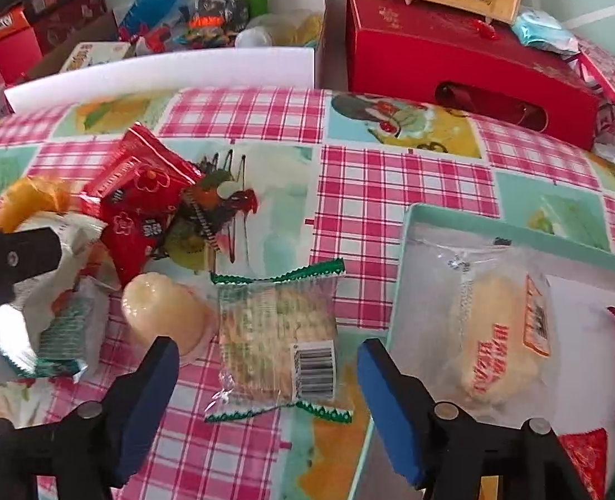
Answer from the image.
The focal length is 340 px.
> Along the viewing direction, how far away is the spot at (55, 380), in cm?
Roughly 13.9 cm.
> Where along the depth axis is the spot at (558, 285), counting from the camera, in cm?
Depth: 17.4 cm.
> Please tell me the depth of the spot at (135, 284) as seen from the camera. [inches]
5.5 in.
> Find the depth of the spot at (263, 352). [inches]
5.6 in or so.
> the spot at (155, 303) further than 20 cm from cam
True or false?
false
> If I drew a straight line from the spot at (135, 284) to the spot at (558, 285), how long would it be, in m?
My estimate is 0.240 m.
